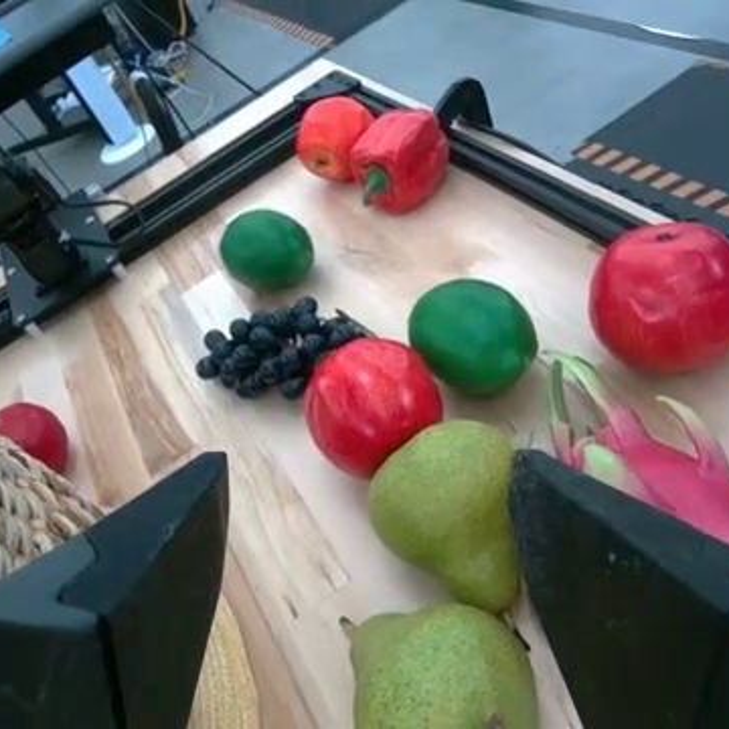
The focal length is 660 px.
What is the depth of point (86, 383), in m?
0.590
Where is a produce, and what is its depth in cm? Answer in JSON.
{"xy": [369, 397], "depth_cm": 36.3}
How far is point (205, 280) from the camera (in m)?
0.623
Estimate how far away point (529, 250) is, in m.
0.484
